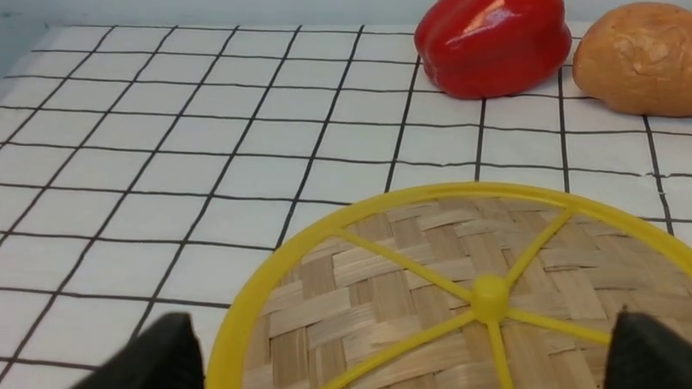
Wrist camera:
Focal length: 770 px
Checking point (481, 358) against point (119, 368), the farther from the camera turns out to be point (481, 358).
The distance between the lens and the lid @ (470, 321) is 0.284 m.
Point (312, 142) has a depth from the camera of 0.442 m.
The camera is separated from point (166, 366) by 0.102 m.
The picture puts point (578, 240) at a depth of 0.329 m.
Measured from the camera, point (535, 221) is 0.339 m away.
The range from the camera to point (404, 272) is 0.316 m.
